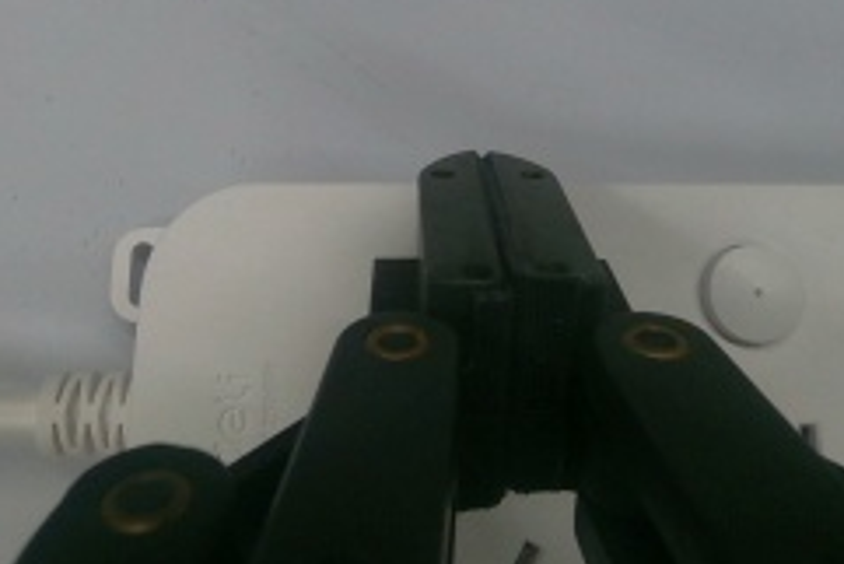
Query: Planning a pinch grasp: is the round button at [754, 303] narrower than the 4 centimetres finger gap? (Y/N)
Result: Y
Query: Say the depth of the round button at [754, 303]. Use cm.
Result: 11.2 centimetres
